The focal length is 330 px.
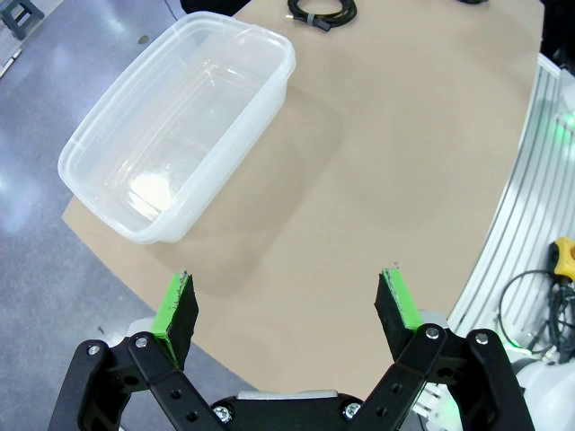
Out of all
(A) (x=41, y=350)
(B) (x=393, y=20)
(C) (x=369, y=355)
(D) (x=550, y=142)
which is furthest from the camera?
(A) (x=41, y=350)

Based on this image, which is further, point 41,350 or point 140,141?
point 41,350

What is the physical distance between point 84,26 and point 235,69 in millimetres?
2303

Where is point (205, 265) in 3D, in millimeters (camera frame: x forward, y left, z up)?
(443, 114, -62)

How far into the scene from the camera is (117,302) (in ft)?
4.391

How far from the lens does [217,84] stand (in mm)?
505

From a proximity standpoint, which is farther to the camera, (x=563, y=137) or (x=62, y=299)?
(x=62, y=299)

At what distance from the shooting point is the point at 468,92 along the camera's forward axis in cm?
49.7

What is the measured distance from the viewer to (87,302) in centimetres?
134.2

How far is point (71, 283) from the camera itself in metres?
1.367

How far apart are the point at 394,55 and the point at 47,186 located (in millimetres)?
1855

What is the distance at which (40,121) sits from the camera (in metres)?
1.616

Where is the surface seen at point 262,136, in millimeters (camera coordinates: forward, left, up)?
(489, 37, 130)

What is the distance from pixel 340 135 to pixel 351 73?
129 millimetres

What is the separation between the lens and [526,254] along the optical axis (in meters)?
0.560

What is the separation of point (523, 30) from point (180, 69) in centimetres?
79.0

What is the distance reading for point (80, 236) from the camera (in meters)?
0.462
